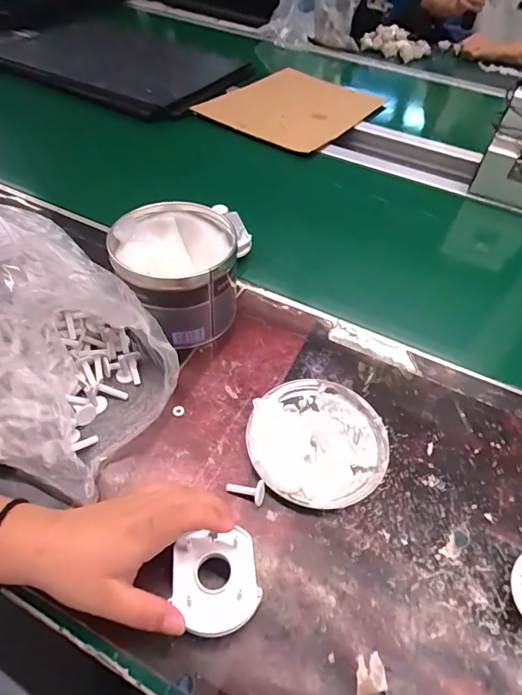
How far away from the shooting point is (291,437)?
1.318 ft

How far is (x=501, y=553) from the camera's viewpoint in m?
0.355

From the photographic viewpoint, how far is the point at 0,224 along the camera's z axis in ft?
1.271

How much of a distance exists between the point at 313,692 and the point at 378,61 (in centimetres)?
144.4

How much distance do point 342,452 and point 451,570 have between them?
12.6cm

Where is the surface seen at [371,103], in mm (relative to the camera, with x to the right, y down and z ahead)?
(239, -530, 939)

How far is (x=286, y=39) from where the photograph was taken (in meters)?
1.199

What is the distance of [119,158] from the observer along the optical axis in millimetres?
1044

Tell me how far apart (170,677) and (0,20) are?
64.28 inches

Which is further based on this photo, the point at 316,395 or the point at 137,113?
the point at 137,113

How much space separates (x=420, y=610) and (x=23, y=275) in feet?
1.435

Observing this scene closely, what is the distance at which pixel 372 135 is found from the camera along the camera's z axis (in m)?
0.906

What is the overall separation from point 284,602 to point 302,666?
4.0cm

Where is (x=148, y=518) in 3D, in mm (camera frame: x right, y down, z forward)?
(-78, 119, 302)

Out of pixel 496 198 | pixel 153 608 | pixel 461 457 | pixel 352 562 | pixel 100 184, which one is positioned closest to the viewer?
pixel 153 608

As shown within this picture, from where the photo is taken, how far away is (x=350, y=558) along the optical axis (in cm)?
34.6

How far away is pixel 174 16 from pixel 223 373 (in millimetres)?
1628

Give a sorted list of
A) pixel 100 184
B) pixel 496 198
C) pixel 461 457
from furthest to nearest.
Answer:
pixel 100 184, pixel 496 198, pixel 461 457

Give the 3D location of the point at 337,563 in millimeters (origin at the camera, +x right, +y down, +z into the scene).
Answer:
(61, 171, 342)

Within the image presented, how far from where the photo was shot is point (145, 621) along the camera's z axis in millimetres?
278

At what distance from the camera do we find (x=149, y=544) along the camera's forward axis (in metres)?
0.291

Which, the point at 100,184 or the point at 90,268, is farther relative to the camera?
the point at 100,184

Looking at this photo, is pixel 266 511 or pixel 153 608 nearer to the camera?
pixel 153 608
